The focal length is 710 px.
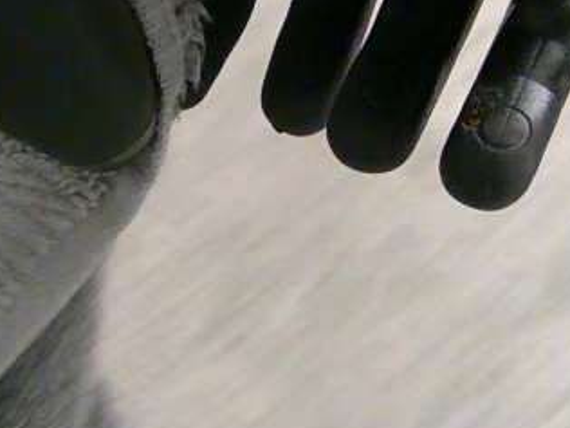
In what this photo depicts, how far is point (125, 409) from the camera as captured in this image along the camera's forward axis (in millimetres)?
467

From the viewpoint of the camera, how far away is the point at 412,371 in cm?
49.6

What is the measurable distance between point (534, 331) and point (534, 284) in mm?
33

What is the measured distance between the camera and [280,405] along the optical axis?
0.480 metres

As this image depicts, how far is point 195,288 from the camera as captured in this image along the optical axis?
487 mm

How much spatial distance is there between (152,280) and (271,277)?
8.1 cm

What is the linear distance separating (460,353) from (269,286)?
0.142m

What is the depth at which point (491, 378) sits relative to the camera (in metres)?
0.502

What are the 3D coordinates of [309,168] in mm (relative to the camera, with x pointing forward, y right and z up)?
(513, 17, 33)

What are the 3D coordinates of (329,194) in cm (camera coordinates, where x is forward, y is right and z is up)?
(51.2, 3.1, 1.5)

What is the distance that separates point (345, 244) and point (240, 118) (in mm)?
118

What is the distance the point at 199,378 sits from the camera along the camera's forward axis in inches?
18.77

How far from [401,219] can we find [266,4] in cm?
19.1

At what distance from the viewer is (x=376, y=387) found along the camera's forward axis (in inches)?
19.31

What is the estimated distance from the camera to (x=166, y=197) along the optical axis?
496 mm

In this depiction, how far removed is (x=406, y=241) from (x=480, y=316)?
0.244 feet

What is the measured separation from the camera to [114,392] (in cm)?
46.8

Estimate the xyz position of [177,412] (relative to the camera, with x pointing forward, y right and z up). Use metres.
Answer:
(0.471, -0.071, -0.130)
